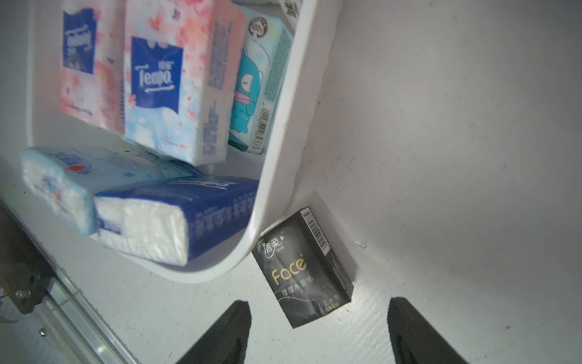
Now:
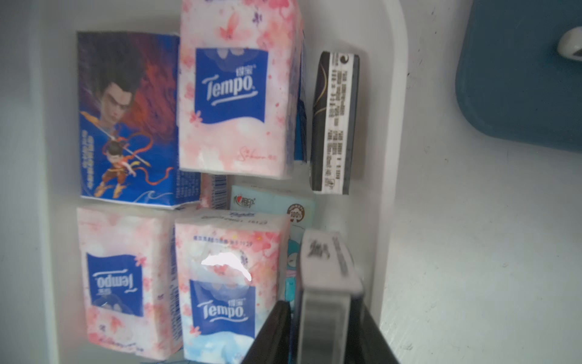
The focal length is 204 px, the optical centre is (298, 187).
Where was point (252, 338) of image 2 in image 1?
[175, 114]
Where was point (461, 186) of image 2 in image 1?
[476, 54]
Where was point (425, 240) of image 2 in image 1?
[411, 118]
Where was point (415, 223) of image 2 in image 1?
[404, 95]
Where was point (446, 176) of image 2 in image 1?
[457, 39]
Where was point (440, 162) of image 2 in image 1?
[454, 18]
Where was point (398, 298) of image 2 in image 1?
[364, 186]
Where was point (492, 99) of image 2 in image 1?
out of view
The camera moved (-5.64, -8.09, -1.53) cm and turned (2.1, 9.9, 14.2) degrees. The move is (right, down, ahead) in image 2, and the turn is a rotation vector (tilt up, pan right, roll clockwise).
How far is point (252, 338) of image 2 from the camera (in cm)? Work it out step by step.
Match in image 1: (175, 114)
Lens distortion: small, but non-square pixels can throw off triangulation
Estimated depth ≈ 10.1 cm
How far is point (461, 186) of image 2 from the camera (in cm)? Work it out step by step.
Match in image 1: (476, 54)
Lens distortion: small, but non-square pixels can throw off triangulation
Estimated depth ≈ 14.1 cm
